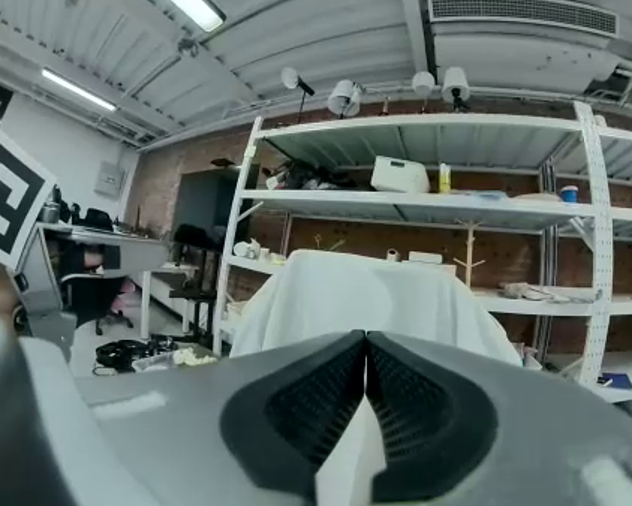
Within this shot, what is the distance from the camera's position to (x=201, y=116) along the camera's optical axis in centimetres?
300.1

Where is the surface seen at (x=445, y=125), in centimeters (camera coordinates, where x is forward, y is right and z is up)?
(83.2, 59.1, 60.0)

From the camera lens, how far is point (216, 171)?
1879mm

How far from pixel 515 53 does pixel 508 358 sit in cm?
176.6

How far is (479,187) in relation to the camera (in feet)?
4.055

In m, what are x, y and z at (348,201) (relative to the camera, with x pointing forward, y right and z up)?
(1.064, 0.151, 0.250)

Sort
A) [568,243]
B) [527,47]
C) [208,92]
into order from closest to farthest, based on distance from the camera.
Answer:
[527,47] < [568,243] < [208,92]

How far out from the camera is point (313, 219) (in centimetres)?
187.0

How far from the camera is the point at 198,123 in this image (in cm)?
283.4

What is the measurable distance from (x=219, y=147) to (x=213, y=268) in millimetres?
1599

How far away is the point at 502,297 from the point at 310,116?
2.189 meters

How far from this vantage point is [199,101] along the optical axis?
103.97 inches

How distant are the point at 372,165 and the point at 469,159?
723mm

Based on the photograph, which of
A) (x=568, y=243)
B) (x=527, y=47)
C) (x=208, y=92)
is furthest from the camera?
(x=208, y=92)

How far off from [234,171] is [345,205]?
3.453ft

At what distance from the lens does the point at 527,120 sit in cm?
61.5

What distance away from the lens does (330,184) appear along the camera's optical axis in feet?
3.761

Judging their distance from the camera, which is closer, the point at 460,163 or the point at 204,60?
the point at 460,163

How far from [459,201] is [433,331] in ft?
2.541

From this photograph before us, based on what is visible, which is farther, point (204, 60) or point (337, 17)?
point (204, 60)

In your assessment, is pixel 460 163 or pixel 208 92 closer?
pixel 460 163

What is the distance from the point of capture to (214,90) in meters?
2.378

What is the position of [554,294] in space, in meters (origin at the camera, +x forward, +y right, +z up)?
(0.573, 0.896, -0.200)
